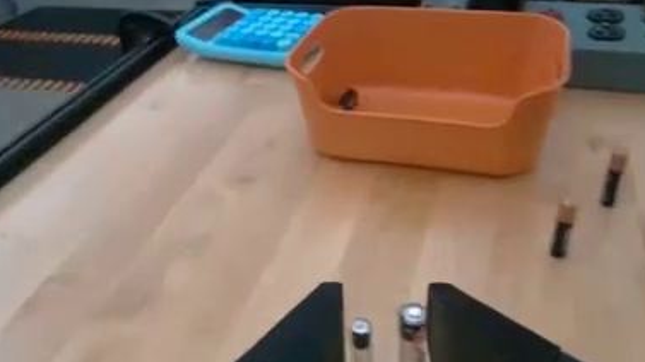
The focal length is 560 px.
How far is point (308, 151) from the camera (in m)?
0.468
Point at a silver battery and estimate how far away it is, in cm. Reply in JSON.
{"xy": [413, 313], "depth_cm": 26.5}
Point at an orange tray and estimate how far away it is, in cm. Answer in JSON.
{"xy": [454, 74], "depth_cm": 50.2}
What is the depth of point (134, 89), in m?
0.583
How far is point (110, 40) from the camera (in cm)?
291.7
